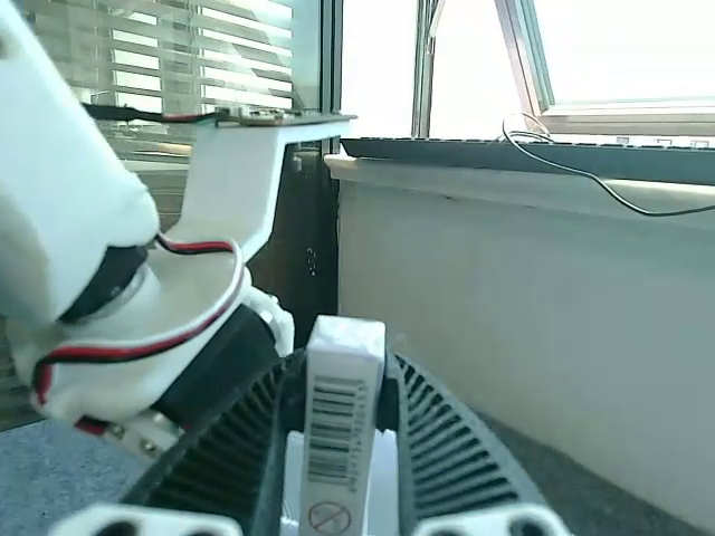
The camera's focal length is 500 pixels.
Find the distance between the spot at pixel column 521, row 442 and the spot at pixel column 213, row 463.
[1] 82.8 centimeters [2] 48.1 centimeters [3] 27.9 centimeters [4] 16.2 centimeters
[2]
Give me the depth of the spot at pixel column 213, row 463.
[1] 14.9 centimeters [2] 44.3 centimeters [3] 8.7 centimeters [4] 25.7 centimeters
[3]
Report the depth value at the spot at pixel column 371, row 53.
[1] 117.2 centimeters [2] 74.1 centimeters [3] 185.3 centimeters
[2]
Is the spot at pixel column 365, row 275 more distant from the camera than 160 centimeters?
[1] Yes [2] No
[2]
